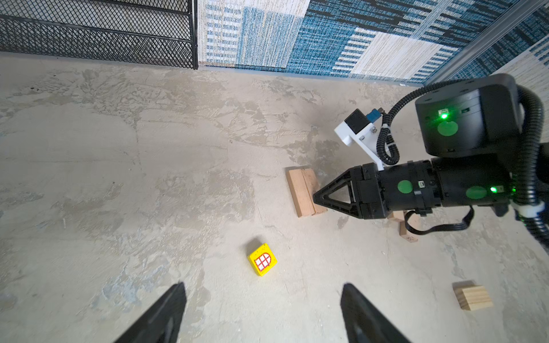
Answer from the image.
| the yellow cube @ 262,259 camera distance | 257 millimeters |
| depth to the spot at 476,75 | 583 millimeters |
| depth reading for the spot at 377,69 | 576 millimeters |
